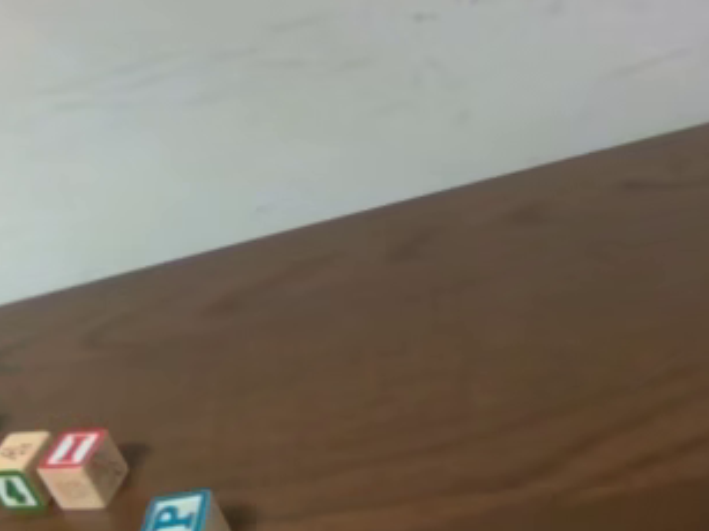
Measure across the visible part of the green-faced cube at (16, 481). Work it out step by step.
Real span ≈ 4.1 cm
Edges: (16, 432), (16, 509)
Span in the image = 509 − 432 = 77 px
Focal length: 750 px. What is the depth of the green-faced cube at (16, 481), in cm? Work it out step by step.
Distance = focal length × real span ÷ span in the image = 750 × 4.1 ÷ 77 = 39.9 cm
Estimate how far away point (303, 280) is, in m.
0.55
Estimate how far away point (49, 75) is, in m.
0.60
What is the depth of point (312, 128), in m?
0.61
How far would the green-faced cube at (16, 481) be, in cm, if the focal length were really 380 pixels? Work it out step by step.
Distance = focal length × real span ÷ span in the image = 380 × 4.1 ÷ 77 = 20.2 cm
